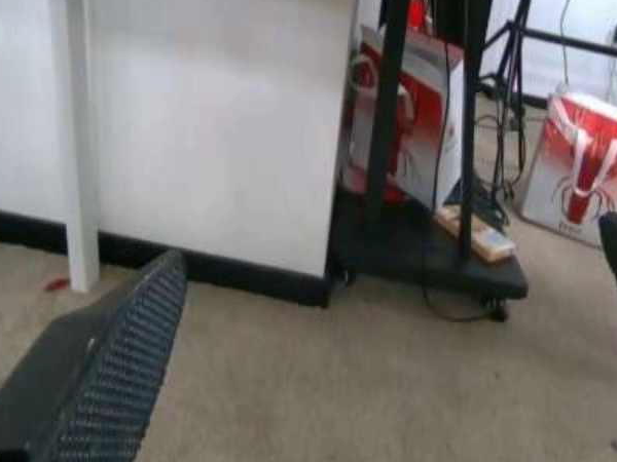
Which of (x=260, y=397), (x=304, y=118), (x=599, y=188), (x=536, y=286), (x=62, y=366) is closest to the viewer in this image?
(x=62, y=366)

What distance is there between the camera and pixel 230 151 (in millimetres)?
898

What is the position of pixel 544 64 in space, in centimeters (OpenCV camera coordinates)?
(132.8, -70.0, 268.8)

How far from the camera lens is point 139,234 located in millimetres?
971

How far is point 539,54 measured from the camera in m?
2.68

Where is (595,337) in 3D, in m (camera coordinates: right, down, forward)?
(0.612, 0.171, 1.023)

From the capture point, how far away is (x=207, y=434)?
71.2cm

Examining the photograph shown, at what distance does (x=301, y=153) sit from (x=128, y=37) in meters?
0.32

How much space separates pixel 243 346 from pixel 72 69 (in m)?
0.42

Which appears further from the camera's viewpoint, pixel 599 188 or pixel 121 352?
pixel 599 188

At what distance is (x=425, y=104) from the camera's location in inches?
39.36

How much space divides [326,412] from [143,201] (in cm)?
44.9

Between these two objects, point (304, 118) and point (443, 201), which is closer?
point (304, 118)

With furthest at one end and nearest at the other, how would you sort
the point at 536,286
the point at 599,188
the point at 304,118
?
the point at 599,188 > the point at 536,286 > the point at 304,118

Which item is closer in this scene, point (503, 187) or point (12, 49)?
point (12, 49)

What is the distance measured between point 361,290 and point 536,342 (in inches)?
14.15

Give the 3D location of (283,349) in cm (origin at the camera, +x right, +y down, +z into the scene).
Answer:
(-3.9, 15.2, 86.7)

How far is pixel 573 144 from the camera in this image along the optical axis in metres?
1.31

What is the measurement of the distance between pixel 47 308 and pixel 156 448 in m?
0.33

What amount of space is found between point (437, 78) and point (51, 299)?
0.76 meters

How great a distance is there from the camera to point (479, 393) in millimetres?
841

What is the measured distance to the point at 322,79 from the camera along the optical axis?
839 millimetres

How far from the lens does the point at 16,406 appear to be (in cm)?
7.4
